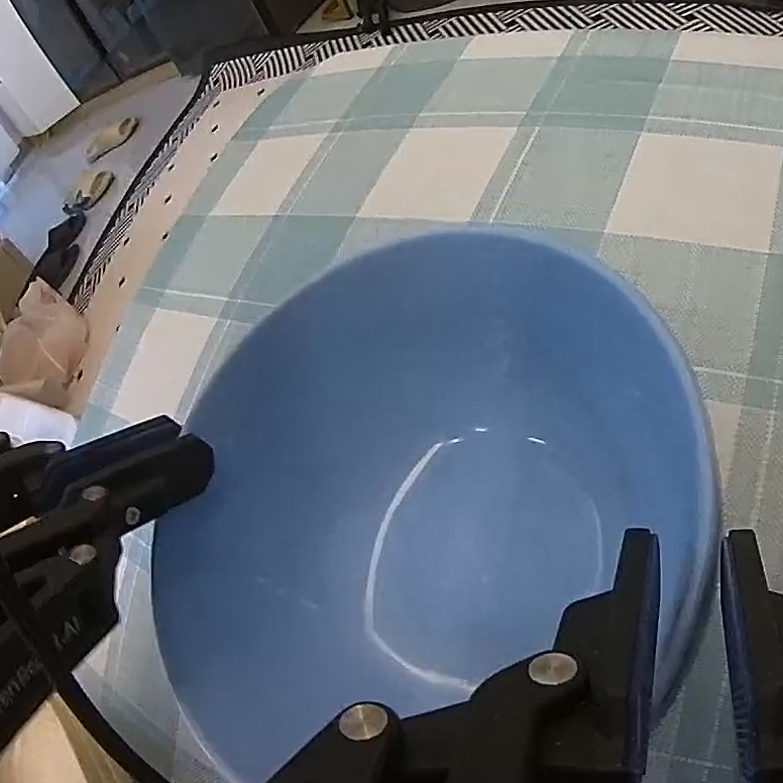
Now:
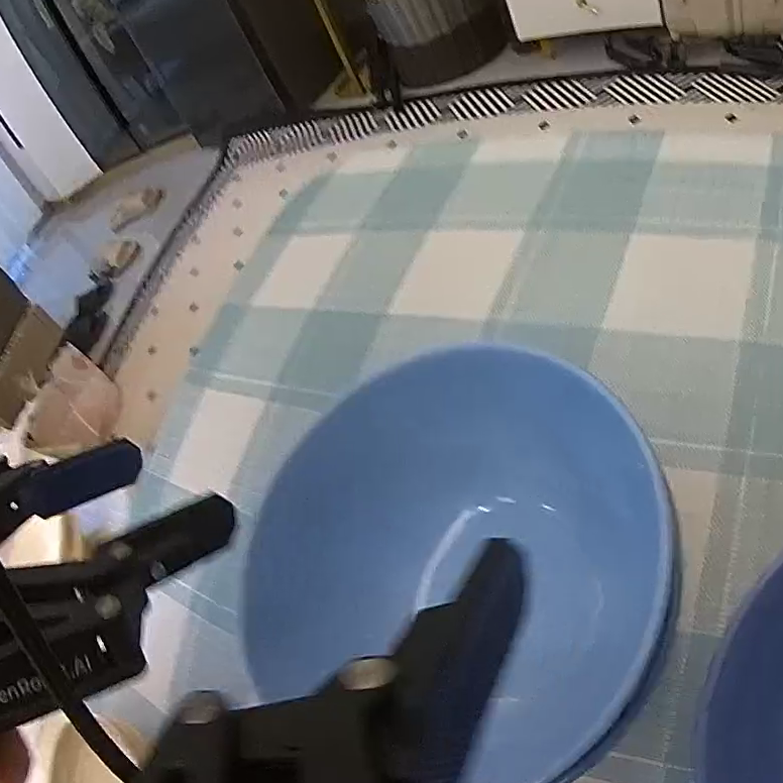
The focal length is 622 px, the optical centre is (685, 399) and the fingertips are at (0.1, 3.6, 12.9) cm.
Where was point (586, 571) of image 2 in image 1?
[584, 520]
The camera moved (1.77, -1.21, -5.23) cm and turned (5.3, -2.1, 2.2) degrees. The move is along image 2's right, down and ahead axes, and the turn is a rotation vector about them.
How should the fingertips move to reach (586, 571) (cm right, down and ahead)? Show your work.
Match in image 1: (584, 520)
Lens distortion: small
Corrected for the turn = (584, 520) rotated by (-5.3, 2.1, -2.2) degrees = (611, 584)
Disparity in x = 611 - 586 = 25 px
Pixels from centre = 611 - 685 = -74 px
Depth = (focal length * move right - pixels from centre * move ahead) / disparity = (622 * 1.77 - (-74) * (-5.23)) / 25 = (1100.94 - 387.02) / 25 = 713.92 / 25 = 28.6 cm
Right of the camera ≈ -4.7 cm
Down from the camera ≈ 8.2 cm
From the fingertips = (right, down, depth) - fingertips = (-4.7, 8.2, 28.6) - (0.1, 3.6, 12.9) = (-4.8, 4.6, 15.7) cm
Between the fingers? no
